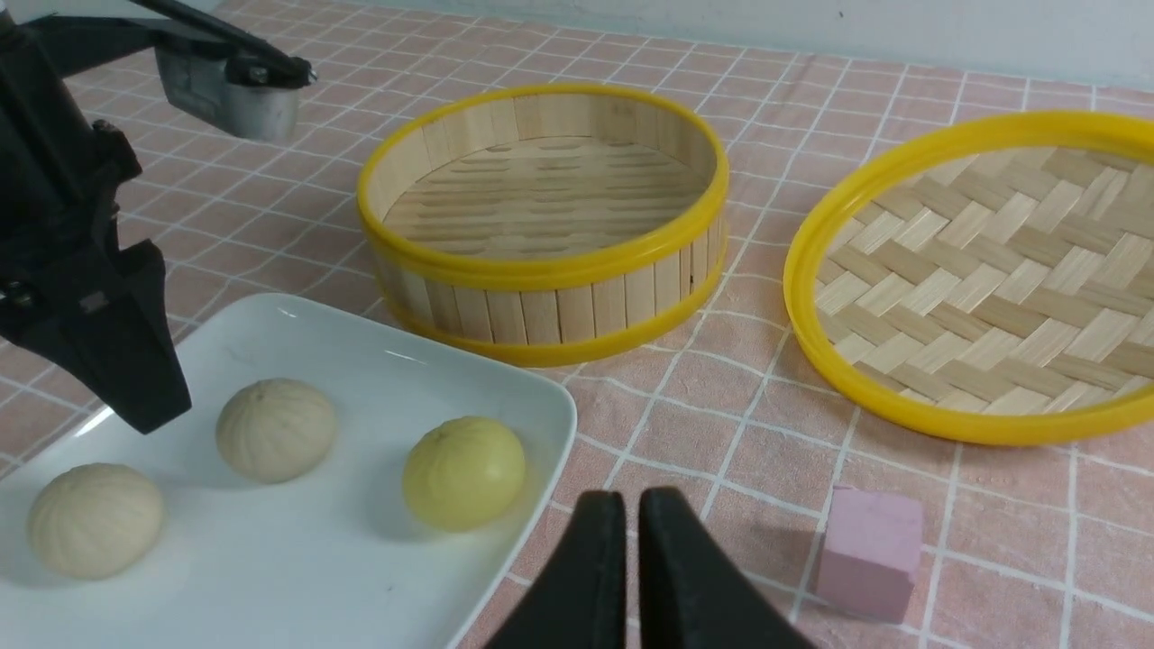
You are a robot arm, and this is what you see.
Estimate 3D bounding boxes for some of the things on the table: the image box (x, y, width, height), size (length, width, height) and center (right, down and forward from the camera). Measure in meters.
- pink block: [815, 485, 108, 139], [0.036, 0.034, 0.035], [0.115, 0.093, 0.321] m

